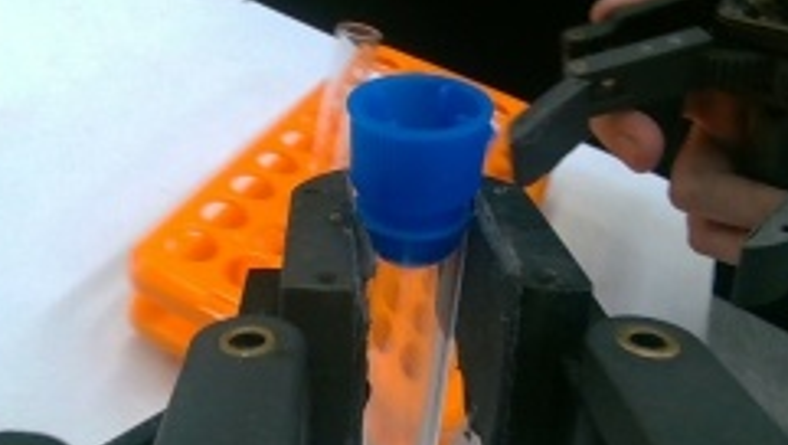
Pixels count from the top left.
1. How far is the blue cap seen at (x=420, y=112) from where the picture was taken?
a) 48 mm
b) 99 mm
b)
